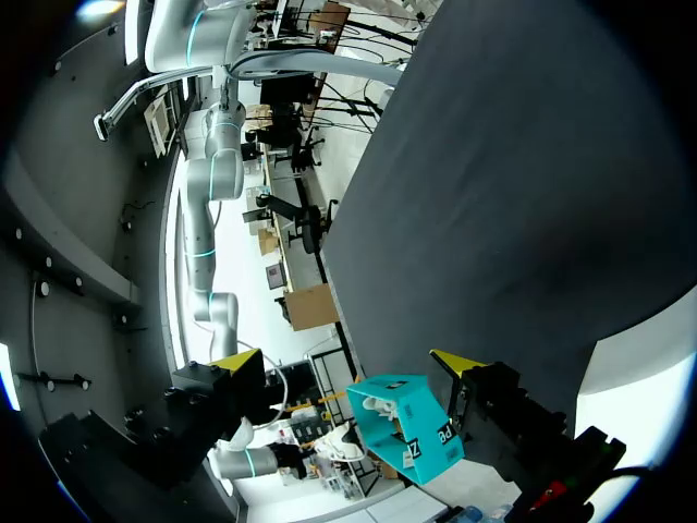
1. Point (342, 121) is how far from the camera?
2.33 m
2. Is it point (181, 240) or point (393, 198) that's closer to the camera?
point (393, 198)
3. How far apart, point to point, are point (393, 198) and point (258, 107)?
3.51 m
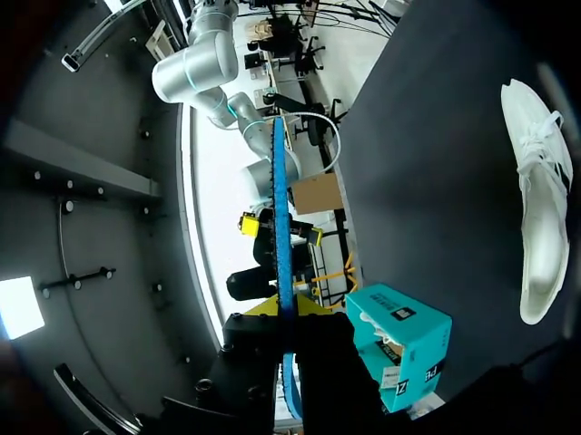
4. Point (159, 233) is how far from the camera?
2.77 m
5. Is it point (400, 334) or point (175, 89) that's closer to the camera?
point (175, 89)
6. How far apart, point to point, are point (235, 308) and point (159, 233)?
1.92 m
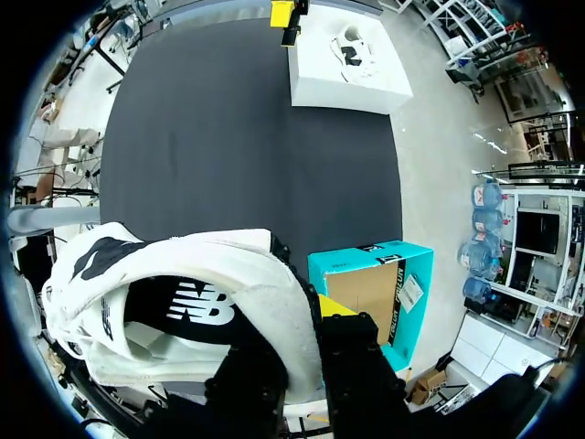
7. Point (407, 137) is how far from the camera?
1.39 m
8. Is it point (441, 235) or point (186, 91) that's closer to the camera?
point (186, 91)
9. How far apart, point to point, are point (414, 225) and point (429, 154)?
0.70 m
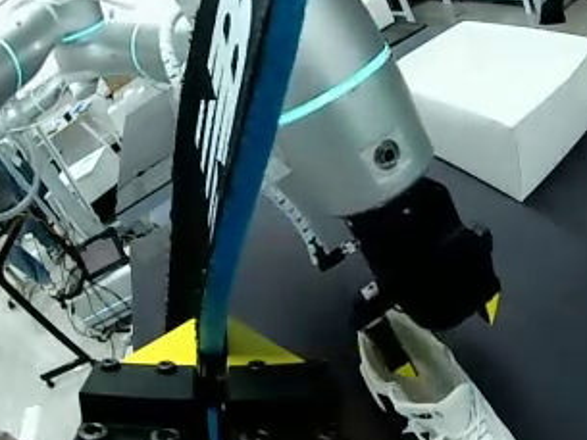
10. Point (54, 300) is how far from the camera?
2.54 m
11. Is it point (135, 100) or point (428, 414) that's closer to the camera?
point (428, 414)
12. How far apart, point to point, are point (466, 362) and point (135, 100)?
4.05 m
